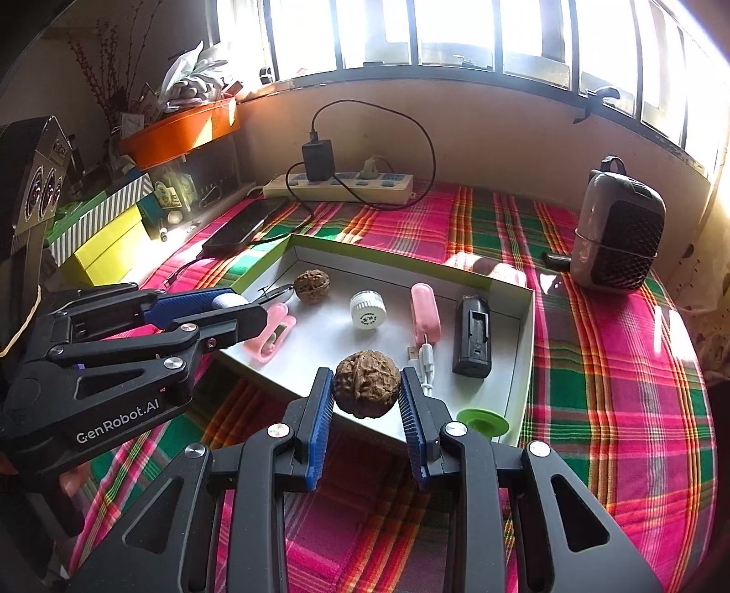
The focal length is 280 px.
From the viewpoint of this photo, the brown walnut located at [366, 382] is 105 millimeters away.
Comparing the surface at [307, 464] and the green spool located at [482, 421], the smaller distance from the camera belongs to the surface at [307, 464].
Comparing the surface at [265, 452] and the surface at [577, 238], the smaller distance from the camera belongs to the surface at [265, 452].
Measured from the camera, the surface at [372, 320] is 220 millimeters away.
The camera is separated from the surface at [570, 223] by 352 millimeters.
